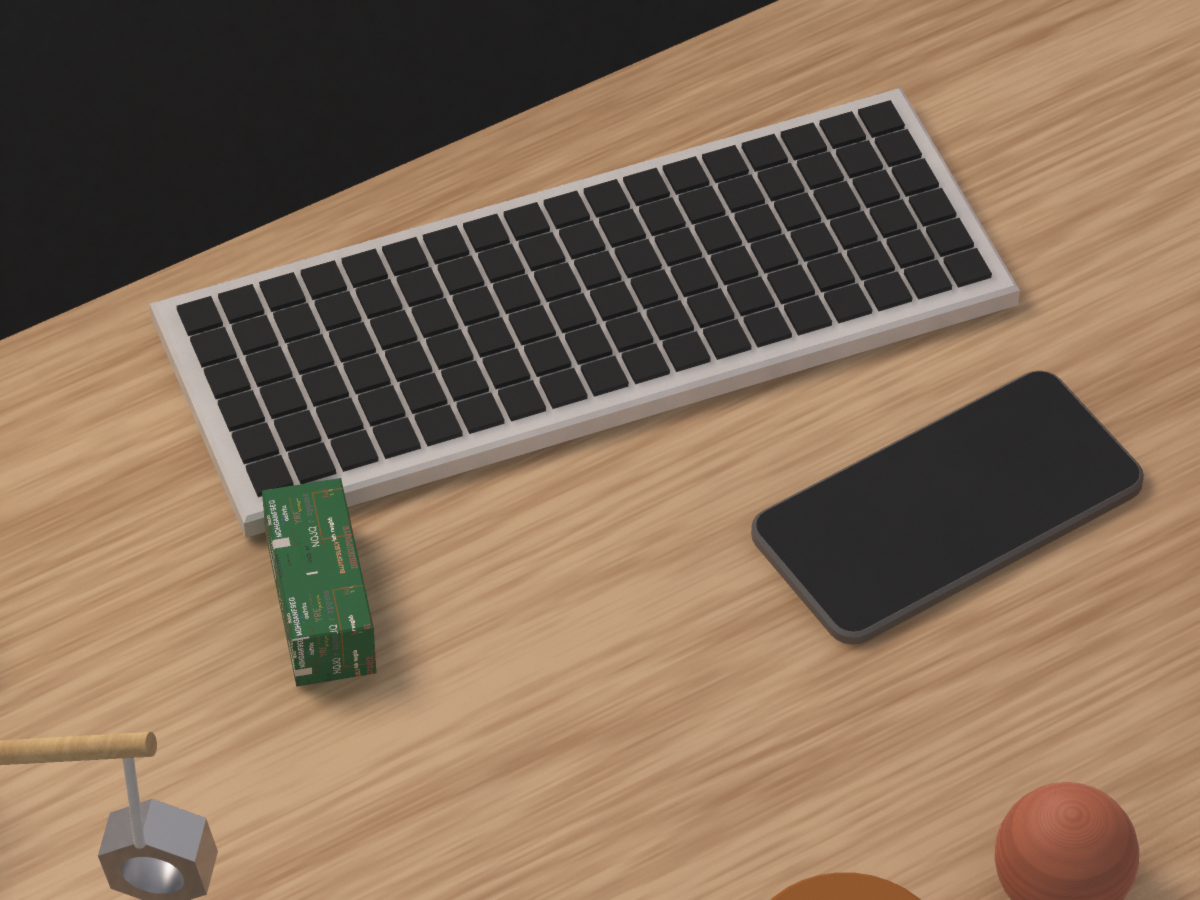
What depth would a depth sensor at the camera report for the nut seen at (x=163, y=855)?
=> 4.7 ft
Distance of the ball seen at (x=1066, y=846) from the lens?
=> 5.8 ft
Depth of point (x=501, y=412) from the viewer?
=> 6.4 ft
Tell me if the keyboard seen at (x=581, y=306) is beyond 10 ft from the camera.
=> no
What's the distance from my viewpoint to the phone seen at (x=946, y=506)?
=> 6.3 ft
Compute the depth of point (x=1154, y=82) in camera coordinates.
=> 6.8 ft
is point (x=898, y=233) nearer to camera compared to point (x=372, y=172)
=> yes
